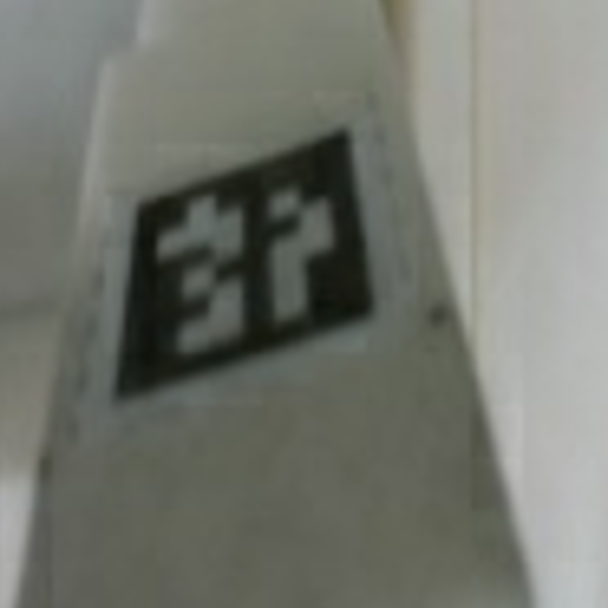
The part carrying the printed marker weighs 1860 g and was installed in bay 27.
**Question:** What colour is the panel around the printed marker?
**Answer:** Grey

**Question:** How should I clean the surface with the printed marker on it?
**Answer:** Wipe it gently with a soft cloth so the marker isn't scratched or peeled.

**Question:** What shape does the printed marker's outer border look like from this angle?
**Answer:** A slanted four-sided shape

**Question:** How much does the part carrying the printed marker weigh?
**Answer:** 1860 g

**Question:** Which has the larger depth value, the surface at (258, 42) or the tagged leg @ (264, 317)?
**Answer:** the surface at (258, 42)

